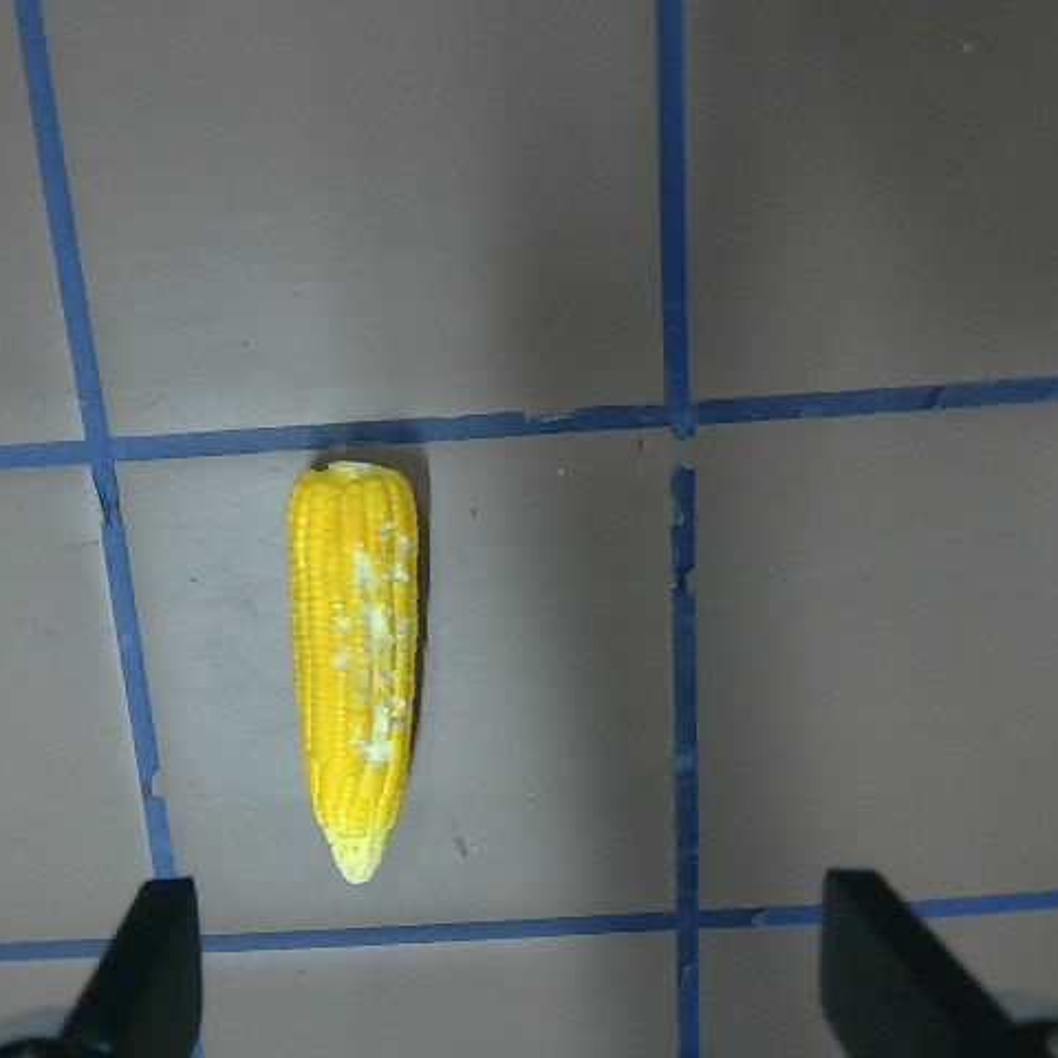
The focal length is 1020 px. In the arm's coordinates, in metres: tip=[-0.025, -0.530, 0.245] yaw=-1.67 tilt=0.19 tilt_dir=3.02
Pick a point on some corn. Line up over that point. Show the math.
Corn: at (351, 508)
Going straight down, the gripper lands at: (455, 484)
Error right in the image ≈ -0.038 m
Error up in the image ≈ 0.001 m
Image right, in the arm's axes = (cos(yaw), sin(yaw)) = (cos(-1.67), sin(-1.67)) = (-0.099, -0.995)
Image up, in the arm's axes = (-sin(yaw), cos(yaw)) = (0.995, -0.099)
Move = error right · image right + error up · image up = -0.038 · (-0.099, -0.995) + 0.001 · (0.995, -0.099) = (0.005, 0.038) m
Target = tip + move = (-0.025, -0.530) + (0.005, 0.038) = (-0.020, -0.492) m
Distance to move = √(0.005² + 0.038²) = 0.038 m
Already lined up (within 0.02 m)? 0.038 ≥ 0.02, so no
